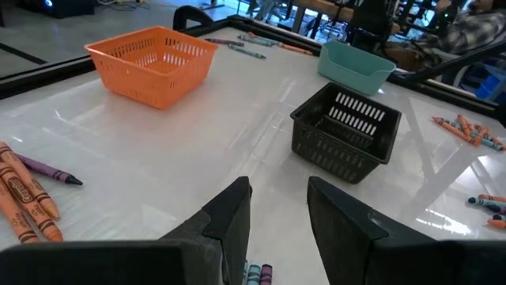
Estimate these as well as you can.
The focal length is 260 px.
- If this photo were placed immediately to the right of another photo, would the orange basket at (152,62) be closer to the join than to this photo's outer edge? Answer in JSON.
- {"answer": "yes"}
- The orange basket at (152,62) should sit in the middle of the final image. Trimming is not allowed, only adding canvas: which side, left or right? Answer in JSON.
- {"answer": "left"}
